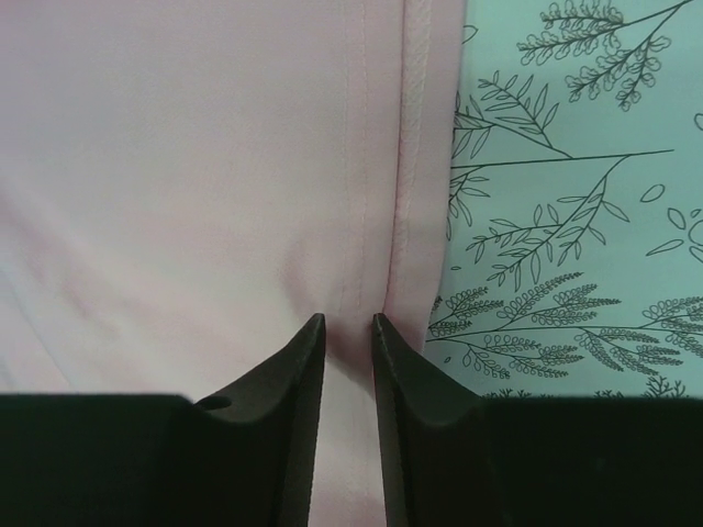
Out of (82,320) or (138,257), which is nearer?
(138,257)

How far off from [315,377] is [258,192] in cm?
7.6

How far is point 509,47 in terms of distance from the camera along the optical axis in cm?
12.0

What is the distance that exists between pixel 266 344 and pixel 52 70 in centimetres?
14.2

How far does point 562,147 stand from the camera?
0.123 meters

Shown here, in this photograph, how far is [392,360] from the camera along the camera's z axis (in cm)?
10.0

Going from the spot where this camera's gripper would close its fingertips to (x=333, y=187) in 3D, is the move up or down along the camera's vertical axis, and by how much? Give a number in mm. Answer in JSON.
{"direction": "up", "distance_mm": 47}

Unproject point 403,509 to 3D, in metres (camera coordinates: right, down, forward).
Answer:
(0.009, 0.041, 0.072)

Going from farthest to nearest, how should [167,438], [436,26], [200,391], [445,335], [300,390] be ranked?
[200,391], [445,335], [436,26], [300,390], [167,438]

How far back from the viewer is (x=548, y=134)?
0.123 metres

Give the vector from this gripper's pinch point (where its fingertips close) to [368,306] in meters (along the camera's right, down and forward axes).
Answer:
(0.007, -0.005, 0.005)

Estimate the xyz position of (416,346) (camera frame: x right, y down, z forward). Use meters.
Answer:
(0.023, 0.028, 0.156)

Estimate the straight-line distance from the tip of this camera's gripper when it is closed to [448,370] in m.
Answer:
0.041

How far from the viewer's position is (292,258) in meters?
0.160

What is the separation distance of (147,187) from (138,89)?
0.037 meters

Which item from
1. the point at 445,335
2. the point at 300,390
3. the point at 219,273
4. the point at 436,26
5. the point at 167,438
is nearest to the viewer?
the point at 167,438

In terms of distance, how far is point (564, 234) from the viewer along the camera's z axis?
0.425 feet

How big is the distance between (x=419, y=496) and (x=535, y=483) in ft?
0.121

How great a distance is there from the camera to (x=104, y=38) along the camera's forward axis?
0.162 metres

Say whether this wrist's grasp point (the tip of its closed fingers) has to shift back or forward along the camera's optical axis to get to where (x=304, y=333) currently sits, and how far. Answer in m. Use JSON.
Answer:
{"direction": "back", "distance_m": 0.026}

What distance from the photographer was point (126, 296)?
0.644 feet

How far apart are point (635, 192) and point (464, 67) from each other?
6.0 cm

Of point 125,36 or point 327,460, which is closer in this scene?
point 125,36

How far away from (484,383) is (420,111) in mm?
95

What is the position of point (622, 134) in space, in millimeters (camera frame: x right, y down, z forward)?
(74, -37, 117)

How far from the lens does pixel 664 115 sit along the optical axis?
4.43 inches
